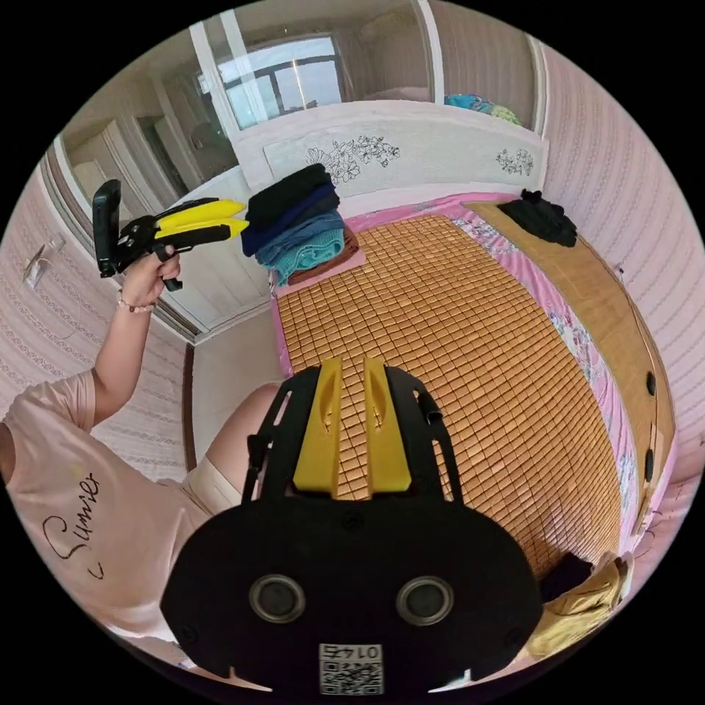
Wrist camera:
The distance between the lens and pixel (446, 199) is 89.4 cm.
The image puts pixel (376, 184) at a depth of 78.5 cm.
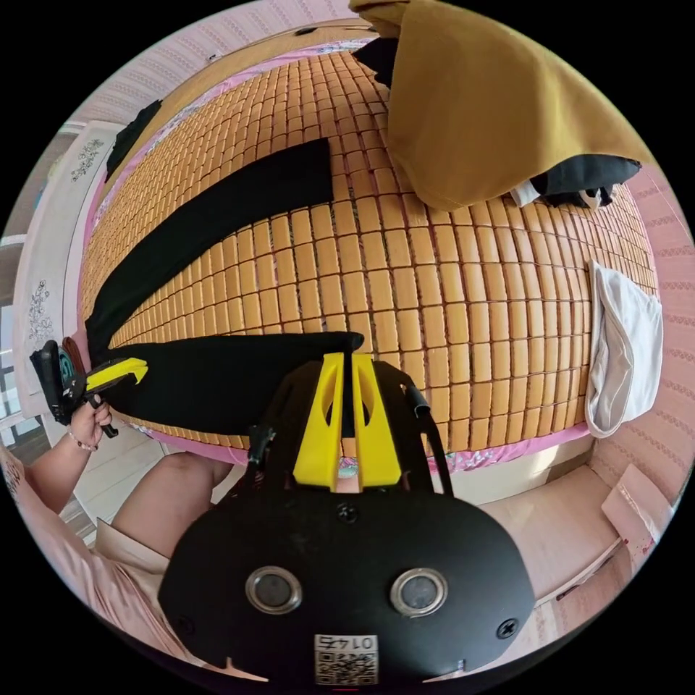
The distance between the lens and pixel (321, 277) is 20.1 cm.
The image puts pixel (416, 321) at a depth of 19.1 cm.
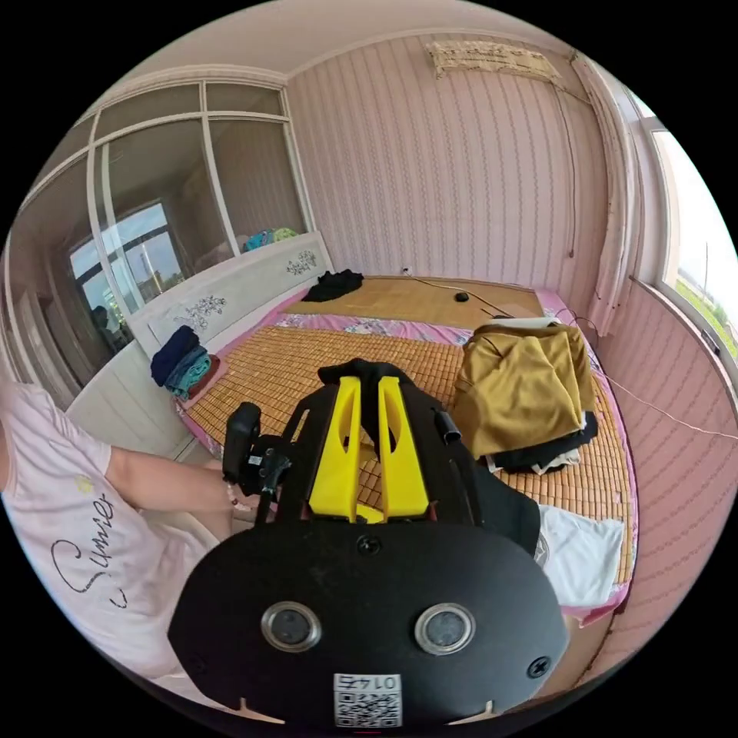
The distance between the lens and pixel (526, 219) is 111.1 cm.
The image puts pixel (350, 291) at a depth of 175.7 cm.
